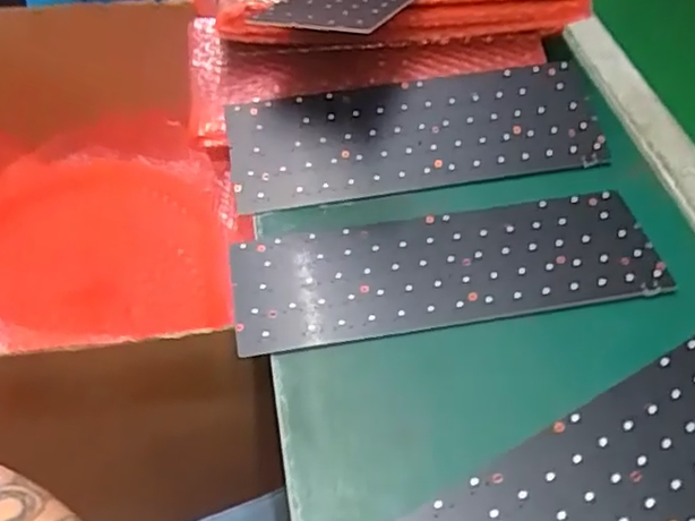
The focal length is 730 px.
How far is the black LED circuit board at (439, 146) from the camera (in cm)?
55.6
